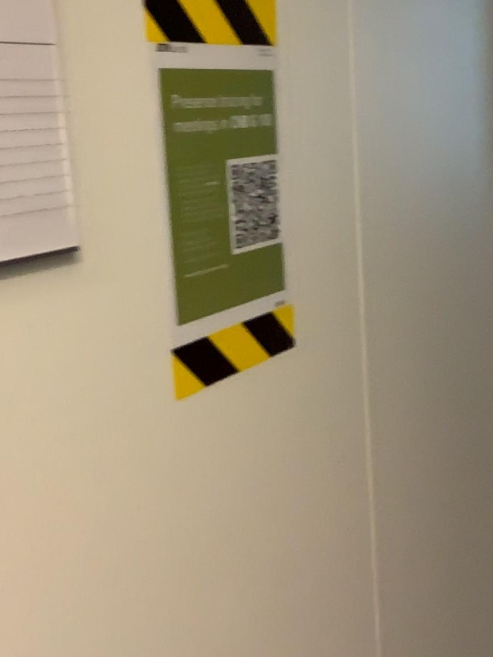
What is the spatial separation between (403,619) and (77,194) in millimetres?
849

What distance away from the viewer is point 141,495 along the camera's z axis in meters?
0.82

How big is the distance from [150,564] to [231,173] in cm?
37

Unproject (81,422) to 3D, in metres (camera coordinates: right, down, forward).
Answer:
(-0.13, 0.08, 0.76)

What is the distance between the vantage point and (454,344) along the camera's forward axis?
1.42 metres

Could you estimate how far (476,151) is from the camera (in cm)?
144

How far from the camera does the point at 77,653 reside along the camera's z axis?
2.53 feet

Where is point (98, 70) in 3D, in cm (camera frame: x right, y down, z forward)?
(-12, -21, 74)

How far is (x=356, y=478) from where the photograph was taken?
3.84ft

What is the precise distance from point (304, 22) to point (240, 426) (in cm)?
44

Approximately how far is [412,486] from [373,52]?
1.95 feet

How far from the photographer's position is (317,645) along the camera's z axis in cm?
112

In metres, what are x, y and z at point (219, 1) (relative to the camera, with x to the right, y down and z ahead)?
(-0.03, -0.31, 0.86)

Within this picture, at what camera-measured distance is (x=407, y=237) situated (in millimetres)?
1250

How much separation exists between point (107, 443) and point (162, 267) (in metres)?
0.16

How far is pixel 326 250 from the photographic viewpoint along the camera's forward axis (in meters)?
1.06

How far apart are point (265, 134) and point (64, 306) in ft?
1.08

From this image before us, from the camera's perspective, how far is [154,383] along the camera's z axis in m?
0.83
